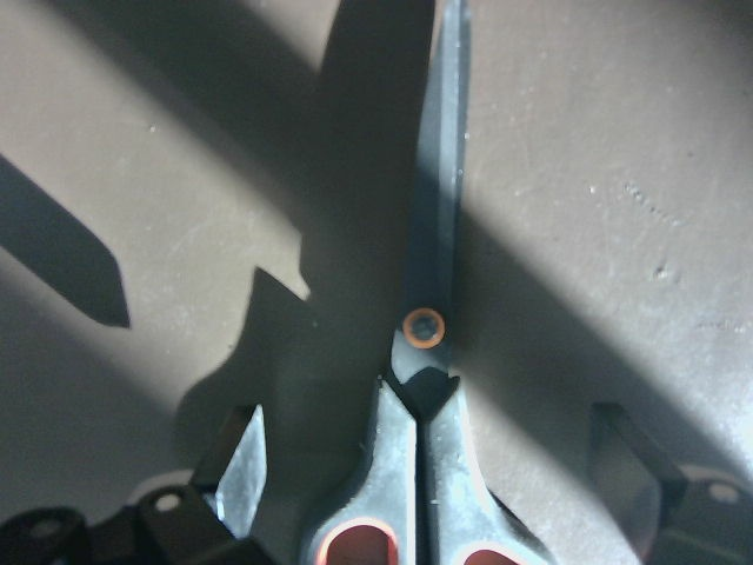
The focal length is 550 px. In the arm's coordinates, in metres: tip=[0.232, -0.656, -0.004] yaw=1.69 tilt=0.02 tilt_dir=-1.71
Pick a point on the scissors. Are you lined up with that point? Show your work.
Scissors: at (417, 505)
Spot straight below the gripper: (425, 414)
Error right in the picture ≈ -0.002 m
Error up in the picture ≈ -0.020 m
Picture right, in the arm's axes = (cos(yaw), sin(yaw)) = (cos(1.69), sin(1.69)) = (-0.119, 0.993)
Picture up, in the arm's axes = (-sin(yaw), cos(yaw)) = (-0.993, -0.119)
Move = error right · picture right + error up · picture up = -0.002 · (-0.119, 0.993) + (-0.020) · (-0.993, -0.119) = (0.020, 0.000) m
New position = tip + move = (0.232, -0.656) + (0.020, 0.000) = (0.252, -0.656) m
Distance to move = √(0.020² + 0.000²) = 0.02000 m
Lined up (within 0.02 m)? 0.02000 ≥ 0.02, so no
